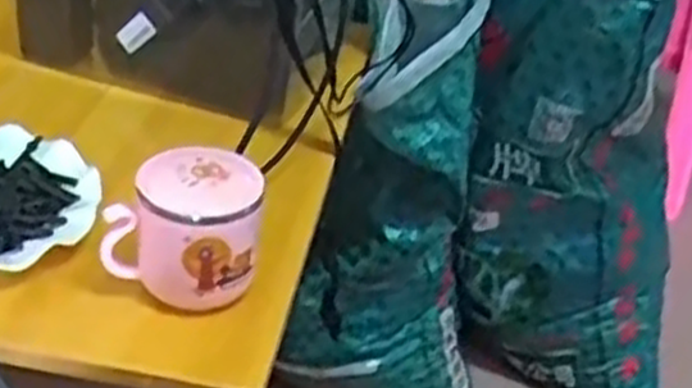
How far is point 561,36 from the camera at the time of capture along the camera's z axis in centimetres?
103.3

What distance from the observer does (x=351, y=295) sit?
1165 mm

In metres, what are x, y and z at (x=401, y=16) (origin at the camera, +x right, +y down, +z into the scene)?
(0.052, -0.166, 0.929)

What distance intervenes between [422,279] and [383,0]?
0.394 meters

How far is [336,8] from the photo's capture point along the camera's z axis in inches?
32.97

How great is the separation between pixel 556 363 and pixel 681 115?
0.930 m

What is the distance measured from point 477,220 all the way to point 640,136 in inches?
8.47

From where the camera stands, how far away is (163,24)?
0.882 metres

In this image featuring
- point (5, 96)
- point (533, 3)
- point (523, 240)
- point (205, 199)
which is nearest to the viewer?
point (205, 199)

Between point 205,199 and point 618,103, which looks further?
point 618,103

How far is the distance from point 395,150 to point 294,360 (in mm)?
323

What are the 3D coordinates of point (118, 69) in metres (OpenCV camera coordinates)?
(-0.215, -0.118, 0.936)

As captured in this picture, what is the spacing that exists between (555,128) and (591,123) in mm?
39

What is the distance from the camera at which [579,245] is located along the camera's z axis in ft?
4.063

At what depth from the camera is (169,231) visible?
612 millimetres

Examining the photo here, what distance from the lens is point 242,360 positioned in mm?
639

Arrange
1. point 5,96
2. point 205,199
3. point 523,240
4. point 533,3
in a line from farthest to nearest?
point 523,240, point 533,3, point 5,96, point 205,199

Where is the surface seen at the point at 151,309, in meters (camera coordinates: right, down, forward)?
(-0.129, 0.076, 0.658)

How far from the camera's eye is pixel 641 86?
109.5 cm

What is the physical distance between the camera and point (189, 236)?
60.3cm

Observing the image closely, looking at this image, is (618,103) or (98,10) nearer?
(98,10)

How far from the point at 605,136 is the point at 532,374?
14.36 inches

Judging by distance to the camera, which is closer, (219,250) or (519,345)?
(219,250)
